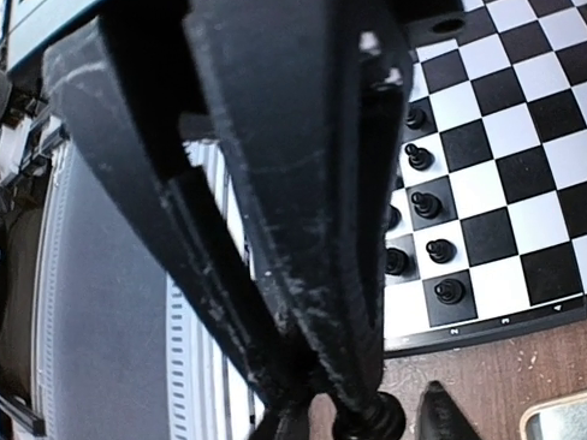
Input: To center the gripper on the board seen at (564, 204), go left or right?
Output: Right
Input: What is the projected distance from the fingertips to the board seen at (564, 204) along the approach direction? A rough figure will do.
Output: 13 centimetres
